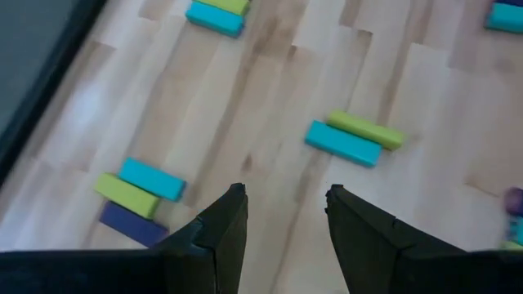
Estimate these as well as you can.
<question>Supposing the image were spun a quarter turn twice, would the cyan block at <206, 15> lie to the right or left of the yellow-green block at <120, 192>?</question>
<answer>left</answer>
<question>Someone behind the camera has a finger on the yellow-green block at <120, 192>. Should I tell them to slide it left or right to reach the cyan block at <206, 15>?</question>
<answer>right</answer>
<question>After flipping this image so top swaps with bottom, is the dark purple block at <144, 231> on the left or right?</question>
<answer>left</answer>
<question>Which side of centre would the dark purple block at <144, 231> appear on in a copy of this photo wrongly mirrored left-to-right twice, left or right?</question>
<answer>left</answer>
